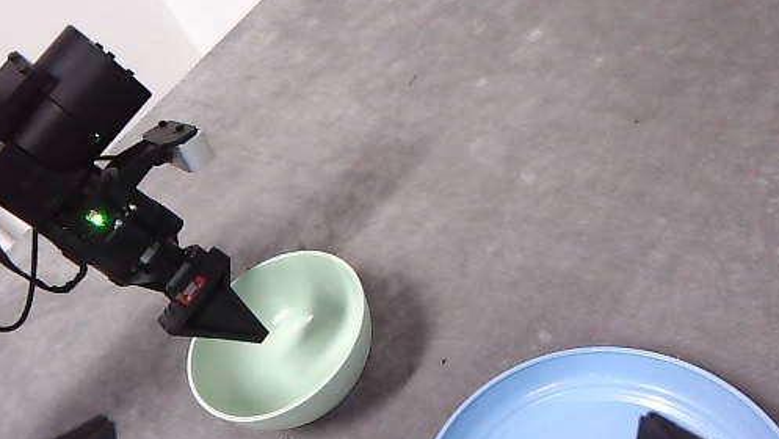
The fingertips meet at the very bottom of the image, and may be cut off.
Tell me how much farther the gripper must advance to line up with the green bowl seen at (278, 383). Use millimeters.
351

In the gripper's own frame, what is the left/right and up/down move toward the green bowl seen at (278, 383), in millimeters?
left 73 / down 197

